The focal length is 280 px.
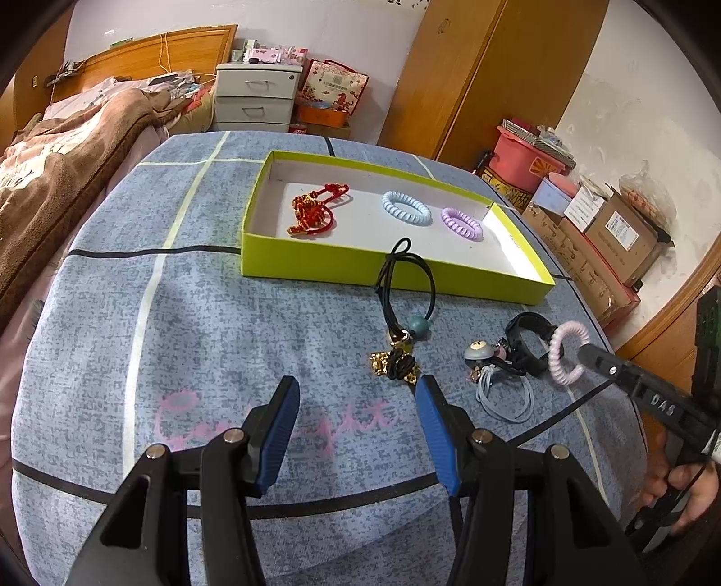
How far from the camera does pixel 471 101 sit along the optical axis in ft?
2.62

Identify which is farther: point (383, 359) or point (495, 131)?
point (495, 131)

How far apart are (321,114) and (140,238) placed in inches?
59.95

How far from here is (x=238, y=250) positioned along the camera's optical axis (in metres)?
0.18

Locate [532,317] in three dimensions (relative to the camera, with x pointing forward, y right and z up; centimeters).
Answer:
(20.8, 15.4, -0.6)

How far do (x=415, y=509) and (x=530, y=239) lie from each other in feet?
1.31

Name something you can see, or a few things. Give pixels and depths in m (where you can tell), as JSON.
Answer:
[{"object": "brown blanket", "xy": [68, 158]}, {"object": "lime-green box", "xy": [316, 266], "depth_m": 0.170}, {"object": "blue spiral tie", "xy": [407, 208]}, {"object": "blue checked bedcover", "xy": [180, 316], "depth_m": 0.138}, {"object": "red knot ornament", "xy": [313, 212], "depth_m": 0.215}, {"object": "purple spiral tie", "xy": [462, 224]}]

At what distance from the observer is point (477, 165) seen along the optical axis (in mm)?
1021

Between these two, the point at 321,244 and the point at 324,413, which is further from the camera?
the point at 321,244

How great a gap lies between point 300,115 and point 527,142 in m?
1.16

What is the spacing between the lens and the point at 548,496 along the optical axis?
4.7 centimetres

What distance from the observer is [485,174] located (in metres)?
1.02

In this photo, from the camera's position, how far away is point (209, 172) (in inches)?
9.45

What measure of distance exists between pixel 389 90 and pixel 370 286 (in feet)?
5.99

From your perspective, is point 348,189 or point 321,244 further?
point 348,189

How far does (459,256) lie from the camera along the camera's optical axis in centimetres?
25.0

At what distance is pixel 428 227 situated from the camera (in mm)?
267

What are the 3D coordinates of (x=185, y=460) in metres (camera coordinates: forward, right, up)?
(0.065, -0.053, -0.046)
